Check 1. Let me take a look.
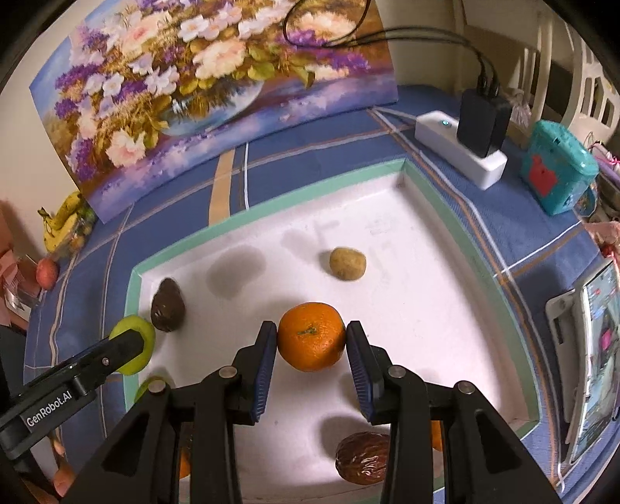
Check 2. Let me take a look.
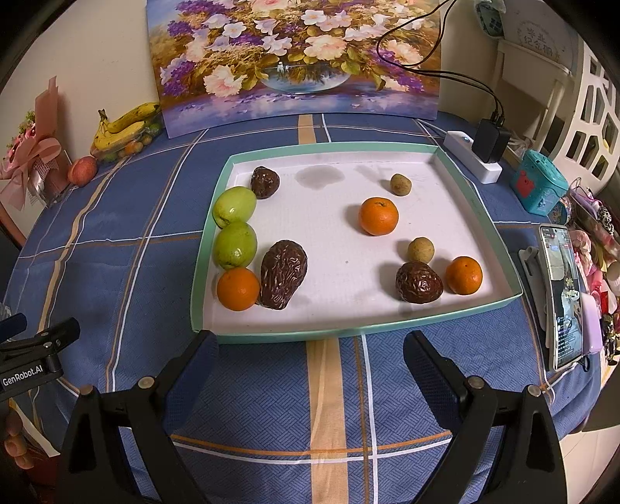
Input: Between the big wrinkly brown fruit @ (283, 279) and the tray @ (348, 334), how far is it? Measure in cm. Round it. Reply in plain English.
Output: Straight-line distance, the tray @ (348, 334) to the big wrinkly brown fruit @ (283, 279): 6 centimeters.
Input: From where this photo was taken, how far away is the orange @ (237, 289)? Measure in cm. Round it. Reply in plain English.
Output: Measured from the camera, the orange @ (237, 289) is 17 centimeters away.
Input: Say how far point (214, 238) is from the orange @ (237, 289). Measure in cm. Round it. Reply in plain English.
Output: As the crow flies, point (214, 238) to the orange @ (237, 289) is 7 centimeters.
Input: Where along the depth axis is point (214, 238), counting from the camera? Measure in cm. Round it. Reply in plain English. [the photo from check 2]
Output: Point (214, 238) is at a depth of 22 centimeters.
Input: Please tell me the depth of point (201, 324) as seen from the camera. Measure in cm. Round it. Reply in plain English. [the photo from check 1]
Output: Point (201, 324) appears at a camera distance of 18 centimeters.
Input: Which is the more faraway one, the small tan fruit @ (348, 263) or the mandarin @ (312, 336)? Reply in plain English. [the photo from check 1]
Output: Out of the small tan fruit @ (348, 263) and the mandarin @ (312, 336), the one further from the camera is the small tan fruit.
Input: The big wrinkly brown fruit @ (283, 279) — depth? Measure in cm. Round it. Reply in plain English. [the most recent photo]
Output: The distance from the camera to the big wrinkly brown fruit @ (283, 279) comes out to 18 centimeters.
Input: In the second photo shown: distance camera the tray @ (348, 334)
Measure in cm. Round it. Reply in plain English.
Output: The estimated depth of the tray @ (348, 334) from the camera is 16 centimeters.
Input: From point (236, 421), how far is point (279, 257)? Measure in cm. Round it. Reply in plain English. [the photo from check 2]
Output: The Euclidean distance from point (236, 421) to point (279, 257) measures 13 centimeters.
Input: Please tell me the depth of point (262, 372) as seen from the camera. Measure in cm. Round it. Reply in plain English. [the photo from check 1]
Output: From the lens, point (262, 372) is about 8 centimeters away.
